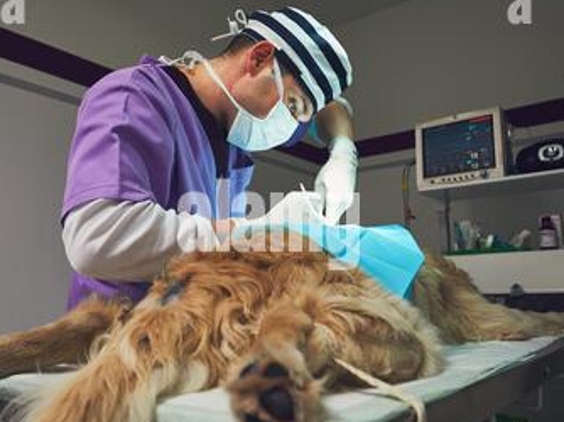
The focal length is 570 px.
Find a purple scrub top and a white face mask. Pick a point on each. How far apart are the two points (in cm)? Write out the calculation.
Purple scrub top: at (149, 157), depth ≈ 91.6 cm
White face mask: at (249, 122), depth ≈ 115.0 cm
Difference in the image plane ≈ 18.7 cm
Depth difference = 115.0 - 91.6 = 23.4 cm
Distance = √(difference in the image plane² + depth difference²) = √(18.7² + 23.4²) = 30.0 cm
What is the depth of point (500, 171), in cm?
165.8
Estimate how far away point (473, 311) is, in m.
1.244
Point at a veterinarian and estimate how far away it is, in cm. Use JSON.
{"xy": [200, 147], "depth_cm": 107.7}
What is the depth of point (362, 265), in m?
0.850
